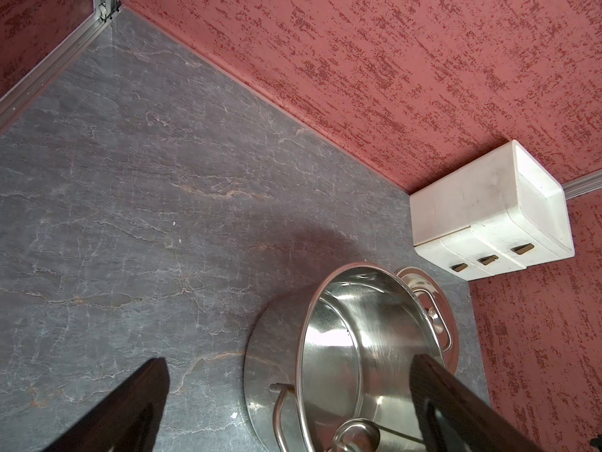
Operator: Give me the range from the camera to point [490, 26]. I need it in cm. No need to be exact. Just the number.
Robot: 48
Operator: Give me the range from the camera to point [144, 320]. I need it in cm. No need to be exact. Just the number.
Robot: 33
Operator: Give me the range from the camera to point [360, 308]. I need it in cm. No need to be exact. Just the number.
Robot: 48
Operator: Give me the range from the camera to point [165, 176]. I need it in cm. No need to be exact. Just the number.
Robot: 42
